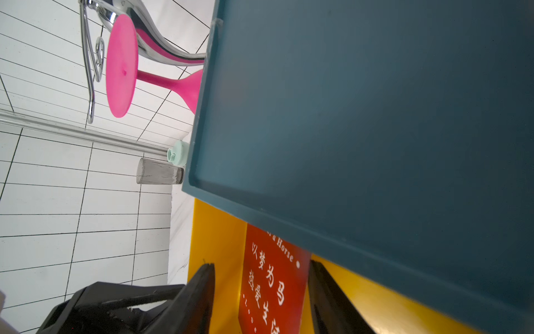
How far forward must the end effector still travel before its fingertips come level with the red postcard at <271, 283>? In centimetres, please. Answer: 2.7cm in the pointing direction.
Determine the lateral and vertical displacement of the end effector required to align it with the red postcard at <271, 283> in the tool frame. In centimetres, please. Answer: You'd move 0.7cm right and 4.9cm down.
